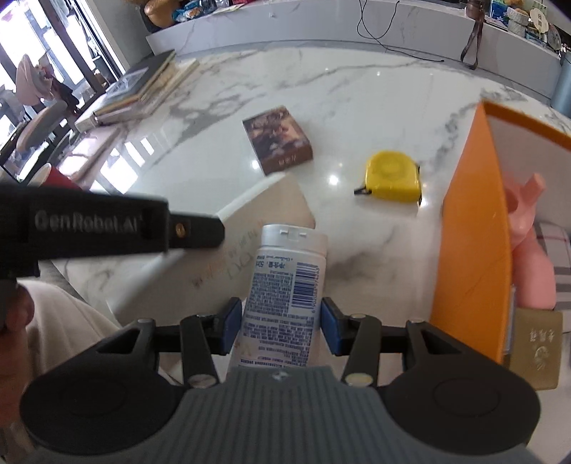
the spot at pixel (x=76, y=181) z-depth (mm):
386
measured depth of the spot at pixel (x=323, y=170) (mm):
271
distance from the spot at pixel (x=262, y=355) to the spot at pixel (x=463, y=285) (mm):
115
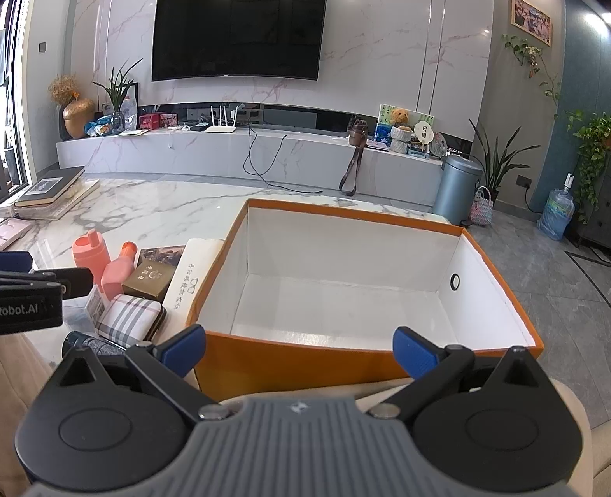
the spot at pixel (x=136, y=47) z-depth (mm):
1552
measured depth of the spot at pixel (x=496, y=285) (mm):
278
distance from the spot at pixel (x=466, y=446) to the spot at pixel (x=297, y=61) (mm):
1995
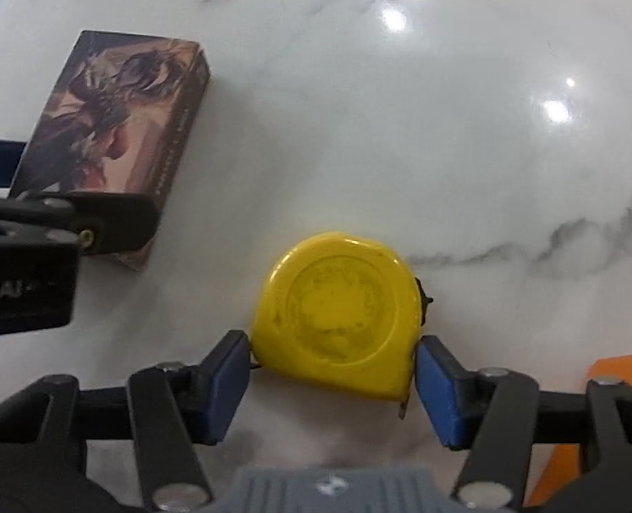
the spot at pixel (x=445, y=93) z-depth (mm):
203
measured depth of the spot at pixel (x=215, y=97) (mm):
205
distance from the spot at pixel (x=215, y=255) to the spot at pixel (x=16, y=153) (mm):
89
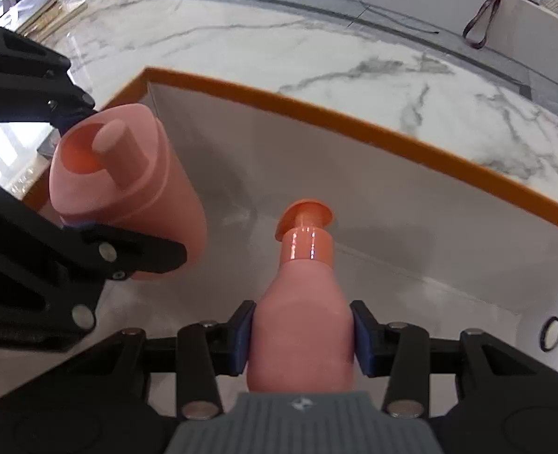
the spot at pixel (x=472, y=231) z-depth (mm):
177
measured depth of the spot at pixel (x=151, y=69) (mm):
184
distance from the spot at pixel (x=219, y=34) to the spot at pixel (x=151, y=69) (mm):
299
